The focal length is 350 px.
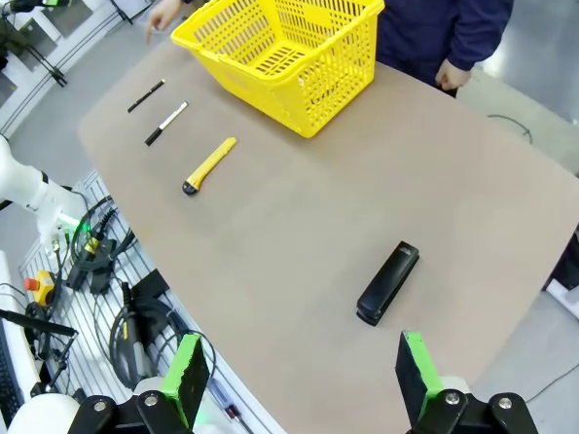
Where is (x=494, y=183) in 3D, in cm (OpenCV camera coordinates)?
(30.6, -5.3, 46.8)

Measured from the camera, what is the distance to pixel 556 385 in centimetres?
74.9

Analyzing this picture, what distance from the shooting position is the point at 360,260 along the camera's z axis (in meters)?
0.515

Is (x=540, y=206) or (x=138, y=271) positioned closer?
(x=540, y=206)

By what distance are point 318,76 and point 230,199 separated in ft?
0.948

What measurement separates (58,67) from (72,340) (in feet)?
12.216

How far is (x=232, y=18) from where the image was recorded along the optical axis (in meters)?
0.658

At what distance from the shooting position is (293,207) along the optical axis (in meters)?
0.605

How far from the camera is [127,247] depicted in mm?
727

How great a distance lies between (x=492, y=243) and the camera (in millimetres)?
438

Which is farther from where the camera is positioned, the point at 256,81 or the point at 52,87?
the point at 52,87

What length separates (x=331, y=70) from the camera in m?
0.531

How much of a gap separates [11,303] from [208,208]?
67.0cm

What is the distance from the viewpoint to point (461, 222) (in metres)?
0.470

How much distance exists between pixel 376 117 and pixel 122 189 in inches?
25.13

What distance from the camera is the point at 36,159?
2638mm

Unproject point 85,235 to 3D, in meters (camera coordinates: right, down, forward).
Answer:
(-0.531, 0.042, 0.818)

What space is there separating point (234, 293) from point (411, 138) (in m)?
0.395

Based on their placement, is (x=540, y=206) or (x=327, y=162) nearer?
(x=540, y=206)

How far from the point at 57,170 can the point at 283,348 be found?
2.618 meters

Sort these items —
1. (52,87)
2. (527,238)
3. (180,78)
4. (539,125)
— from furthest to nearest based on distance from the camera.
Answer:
(52,87) > (539,125) > (180,78) > (527,238)

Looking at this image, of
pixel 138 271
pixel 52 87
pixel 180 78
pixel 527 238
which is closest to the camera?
pixel 527 238

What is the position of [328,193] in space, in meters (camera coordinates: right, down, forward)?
(0.065, -0.040, 0.586)
